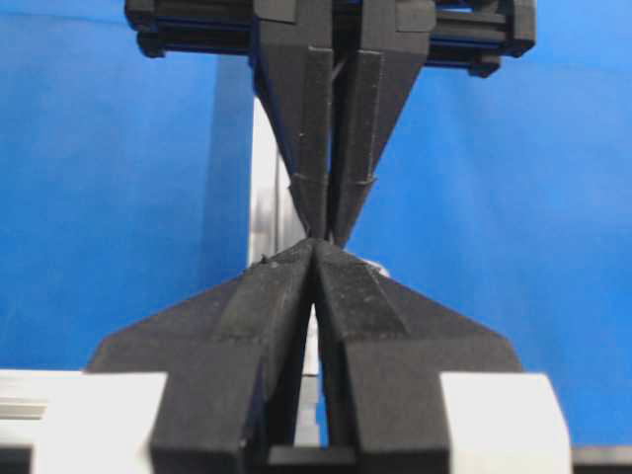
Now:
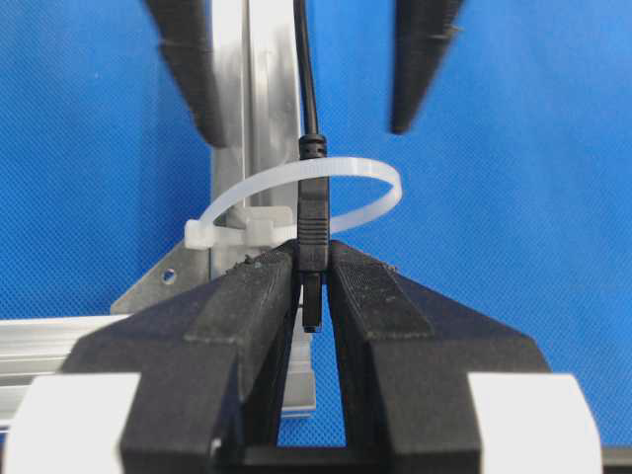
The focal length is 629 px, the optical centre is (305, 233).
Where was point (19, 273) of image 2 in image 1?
[85, 344]
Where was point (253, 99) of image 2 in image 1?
[279, 223]
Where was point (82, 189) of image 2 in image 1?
[139, 284]
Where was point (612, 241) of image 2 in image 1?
[553, 350]
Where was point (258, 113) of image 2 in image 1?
[283, 233]
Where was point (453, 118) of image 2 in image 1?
[429, 249]
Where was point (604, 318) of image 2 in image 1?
hidden
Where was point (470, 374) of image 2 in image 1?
on the gripper
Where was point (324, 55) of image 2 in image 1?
hidden
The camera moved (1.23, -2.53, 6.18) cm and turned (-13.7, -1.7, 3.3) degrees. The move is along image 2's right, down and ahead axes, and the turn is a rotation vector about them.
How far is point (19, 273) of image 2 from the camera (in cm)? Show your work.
In image 1: (85, 344)
Lens distortion: small
Without the rotation = (85, 344) rotated by (13.7, 1.7, -3.3) degrees = (111, 204)
Parallax in x = 111 - 19 = 92 px
Pixels from centre = 111 - 305 = -194 px
Depth = (focal length * move right - pixels from centre * move ahead) / parallax = (629 * 1.23 - (-194) * 6.18) / 92 = (773.67 - (-1198.92)) / 92 = 1972.59 / 92 = 21.4 cm
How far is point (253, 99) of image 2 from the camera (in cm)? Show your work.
In image 1: (279, 223)
Lens distortion: small
Without the rotation = (279, 223) rotated by (13.7, 1.7, -3.3) degrees = (292, 70)
Parallax in x = 292 - 253 = 39 px
Pixels from centre = 292 - 305 = -13 px
Depth = (focal length * move right - pixels from centre * move ahead) / parallax = (629 * 1.23 - (-13) * 6.18) / 39 = (773.67 - (-80.34)) / 39 = 854.01 / 39 = 21.9 cm
